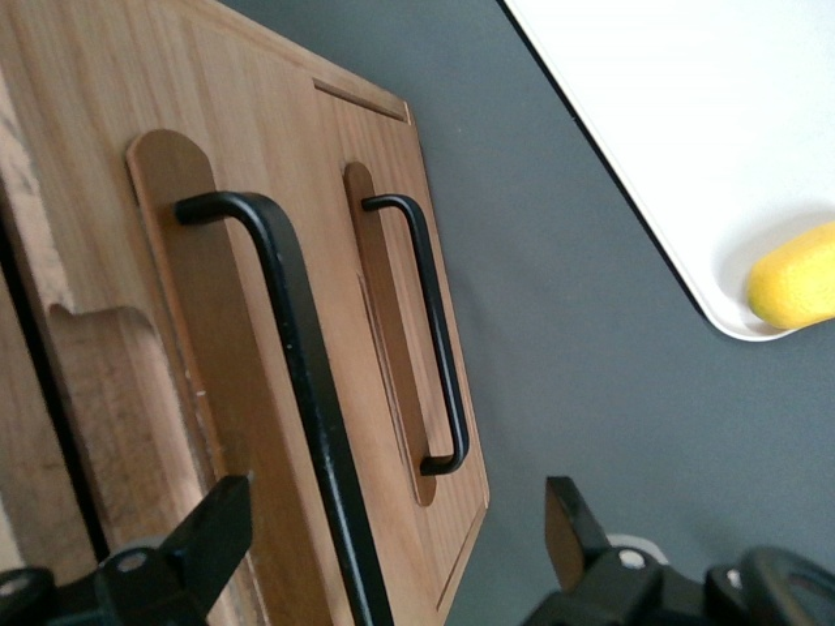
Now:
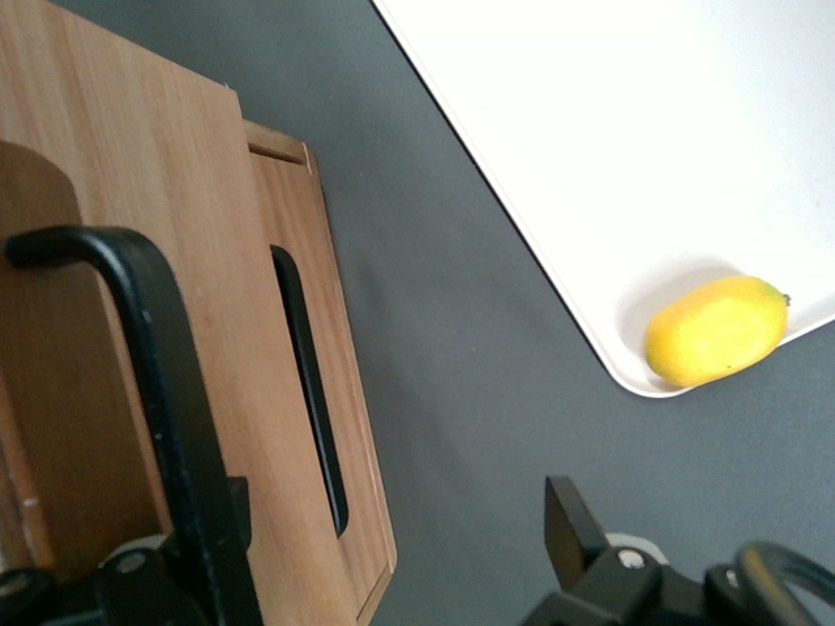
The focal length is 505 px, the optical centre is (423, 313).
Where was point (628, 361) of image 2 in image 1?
[724, 306]
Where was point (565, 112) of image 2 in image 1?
[669, 60]
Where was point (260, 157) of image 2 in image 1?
[376, 115]
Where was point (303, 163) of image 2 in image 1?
[406, 121]
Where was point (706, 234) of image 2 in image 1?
[815, 177]
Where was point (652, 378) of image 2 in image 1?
[751, 323]
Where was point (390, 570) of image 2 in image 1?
[485, 505]
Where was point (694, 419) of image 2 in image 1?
[793, 362]
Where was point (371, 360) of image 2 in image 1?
[467, 310]
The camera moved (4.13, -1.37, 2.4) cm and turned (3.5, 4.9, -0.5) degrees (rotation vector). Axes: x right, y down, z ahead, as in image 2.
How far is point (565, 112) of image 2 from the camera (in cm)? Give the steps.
In image 1: (669, 60)
Lens distortion: small
Without the rotation = (669, 60) rotated by (-3.5, -4.9, 0.5) degrees = (614, 108)
Parallax in x = 614 − 565 = 49 px
Pixels from centre = 614 − 423 = 191 px
Depth = (focal length × move right − pixels from centre × move ahead) ÷ parallax = (505 × 4.13 − 191 × 2.4) ÷ 49 = (2085.65 − 458.4) ÷ 49 = 1627.25 ÷ 49 = 33.2 cm
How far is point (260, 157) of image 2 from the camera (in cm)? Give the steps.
In image 1: (376, 115)
Lens distortion: small
Without the rotation = (376, 115) rotated by (-3.5, -4.9, 0.5) degrees = (335, 147)
Parallax in x = 335 − 260 = 75 px
Pixels from centre = 335 − 423 = -88 px
Depth = (focal length × move right − pixels from centre × move ahead) ÷ parallax = (505 × 4.13 − (-88) × 2.4) ÷ 75 = (2085.65 − (-211.2)) ÷ 75 = 2296.85 ÷ 75 = 30.6 cm
